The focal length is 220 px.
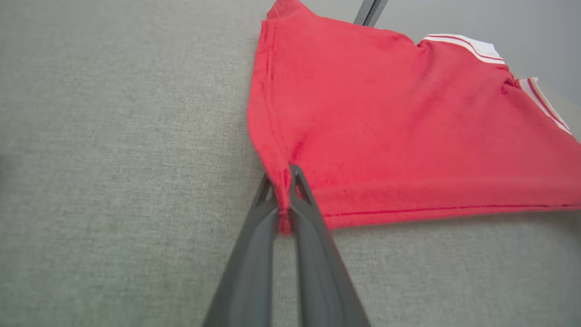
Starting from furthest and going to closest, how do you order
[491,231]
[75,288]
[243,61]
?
[243,61], [491,231], [75,288]

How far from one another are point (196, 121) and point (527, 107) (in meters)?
0.367

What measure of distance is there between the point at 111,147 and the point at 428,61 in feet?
1.124

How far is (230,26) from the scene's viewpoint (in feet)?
0.837

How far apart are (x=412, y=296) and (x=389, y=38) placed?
0.289 meters

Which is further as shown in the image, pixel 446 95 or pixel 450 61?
pixel 450 61

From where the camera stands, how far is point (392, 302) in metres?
0.129

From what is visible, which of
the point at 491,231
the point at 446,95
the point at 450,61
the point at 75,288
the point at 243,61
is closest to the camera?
the point at 75,288

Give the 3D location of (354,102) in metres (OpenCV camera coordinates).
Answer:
(0.060, -0.052, 0.205)

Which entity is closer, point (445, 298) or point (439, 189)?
point (445, 298)

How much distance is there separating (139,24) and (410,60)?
1.010ft

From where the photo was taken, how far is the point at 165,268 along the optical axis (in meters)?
0.114

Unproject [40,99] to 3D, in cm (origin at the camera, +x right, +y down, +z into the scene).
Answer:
(-17.7, -4.3, 15.0)

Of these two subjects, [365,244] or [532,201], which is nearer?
[365,244]

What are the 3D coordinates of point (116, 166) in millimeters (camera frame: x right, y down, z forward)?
(-105, 5, 134)

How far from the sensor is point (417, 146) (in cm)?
19.0

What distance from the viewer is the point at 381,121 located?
0.198 metres

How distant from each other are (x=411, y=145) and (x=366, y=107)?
0.166 ft

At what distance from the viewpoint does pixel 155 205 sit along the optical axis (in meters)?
0.128

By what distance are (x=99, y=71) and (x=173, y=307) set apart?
0.184 metres

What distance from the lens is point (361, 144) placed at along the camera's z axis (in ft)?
0.587

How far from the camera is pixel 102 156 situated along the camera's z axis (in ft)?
0.446

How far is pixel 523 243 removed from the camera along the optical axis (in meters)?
0.168
